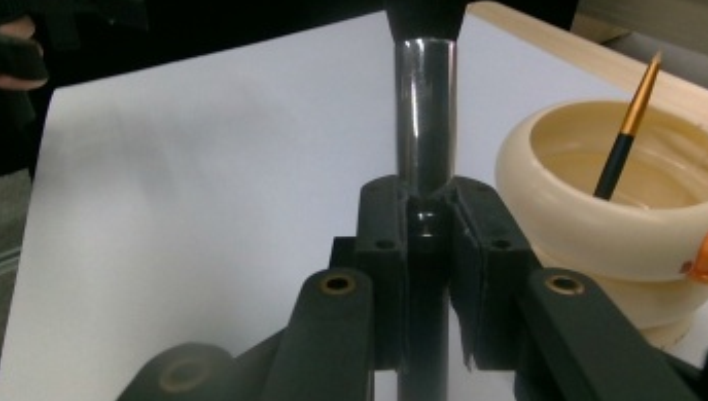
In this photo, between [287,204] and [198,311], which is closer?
[198,311]

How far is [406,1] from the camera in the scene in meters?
0.083

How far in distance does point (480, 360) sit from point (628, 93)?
0.409 meters

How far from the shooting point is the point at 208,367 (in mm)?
58

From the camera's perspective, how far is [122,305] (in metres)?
0.280

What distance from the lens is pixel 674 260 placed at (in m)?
0.153

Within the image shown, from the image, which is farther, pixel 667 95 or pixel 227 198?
pixel 667 95

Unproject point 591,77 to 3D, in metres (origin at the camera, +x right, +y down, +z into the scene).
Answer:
(0.233, -0.121, 0.418)

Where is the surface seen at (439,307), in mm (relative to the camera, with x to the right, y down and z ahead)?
(18, 22, 93)

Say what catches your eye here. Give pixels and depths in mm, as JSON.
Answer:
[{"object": "makeup brush", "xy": [425, 136], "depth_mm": 85}, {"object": "cream holder", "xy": [626, 237], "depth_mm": 155}]

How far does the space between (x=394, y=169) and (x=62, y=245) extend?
0.796ft

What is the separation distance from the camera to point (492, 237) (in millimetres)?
77

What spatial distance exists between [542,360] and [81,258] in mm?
327

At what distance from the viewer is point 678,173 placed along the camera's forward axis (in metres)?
0.201

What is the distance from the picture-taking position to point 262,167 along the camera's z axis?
14.47 inches

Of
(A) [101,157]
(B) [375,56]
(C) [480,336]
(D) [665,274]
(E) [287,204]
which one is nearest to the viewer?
(C) [480,336]

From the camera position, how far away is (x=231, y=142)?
0.400m

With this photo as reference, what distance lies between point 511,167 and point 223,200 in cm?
22.6
